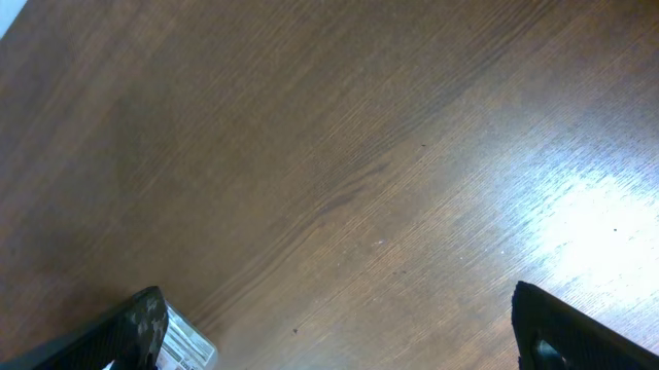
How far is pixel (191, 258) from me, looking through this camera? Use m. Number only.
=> 0.409
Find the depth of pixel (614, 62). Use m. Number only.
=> 0.330
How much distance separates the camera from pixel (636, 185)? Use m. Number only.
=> 0.346
